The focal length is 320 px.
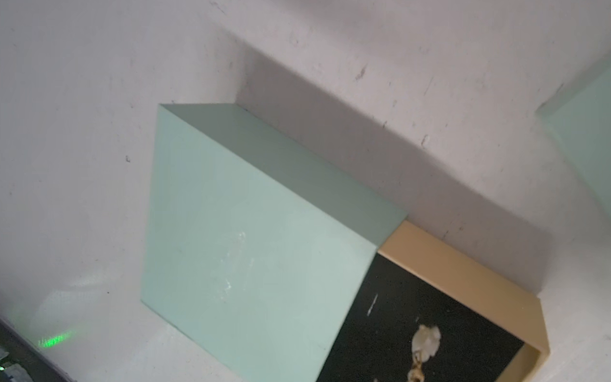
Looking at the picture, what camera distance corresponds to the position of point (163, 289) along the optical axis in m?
0.148

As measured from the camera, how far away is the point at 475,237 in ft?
0.363

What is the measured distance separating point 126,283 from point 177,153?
0.142 m

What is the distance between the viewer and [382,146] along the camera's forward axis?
12.0cm

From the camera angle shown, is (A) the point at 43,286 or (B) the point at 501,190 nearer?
(B) the point at 501,190

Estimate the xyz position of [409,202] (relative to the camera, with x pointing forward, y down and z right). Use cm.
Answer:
(12.0, 0.4, 4.1)

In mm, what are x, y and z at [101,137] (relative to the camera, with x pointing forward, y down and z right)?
(198, -26, -106)

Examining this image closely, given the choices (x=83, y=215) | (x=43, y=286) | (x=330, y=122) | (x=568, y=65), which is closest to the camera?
(x=568, y=65)

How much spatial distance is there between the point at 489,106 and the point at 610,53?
0.034 m

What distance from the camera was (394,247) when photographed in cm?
10.0

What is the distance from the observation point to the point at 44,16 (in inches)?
7.58

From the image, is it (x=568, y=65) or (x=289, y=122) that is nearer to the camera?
(x=568, y=65)

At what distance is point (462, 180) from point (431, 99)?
29 millimetres

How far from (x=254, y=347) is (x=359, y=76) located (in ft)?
0.345

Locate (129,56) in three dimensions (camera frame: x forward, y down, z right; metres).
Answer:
(0.172, -0.057, -0.079)

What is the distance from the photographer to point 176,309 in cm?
14.7

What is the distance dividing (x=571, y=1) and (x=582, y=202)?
0.056m

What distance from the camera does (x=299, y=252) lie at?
0.109 m

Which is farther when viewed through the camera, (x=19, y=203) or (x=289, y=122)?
(x=19, y=203)

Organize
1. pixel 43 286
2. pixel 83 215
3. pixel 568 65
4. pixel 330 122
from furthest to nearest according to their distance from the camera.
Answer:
pixel 43 286
pixel 83 215
pixel 330 122
pixel 568 65

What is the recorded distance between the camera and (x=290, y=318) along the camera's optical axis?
0.118 meters

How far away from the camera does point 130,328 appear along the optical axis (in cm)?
24.2

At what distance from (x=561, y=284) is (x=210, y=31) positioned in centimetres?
16.4
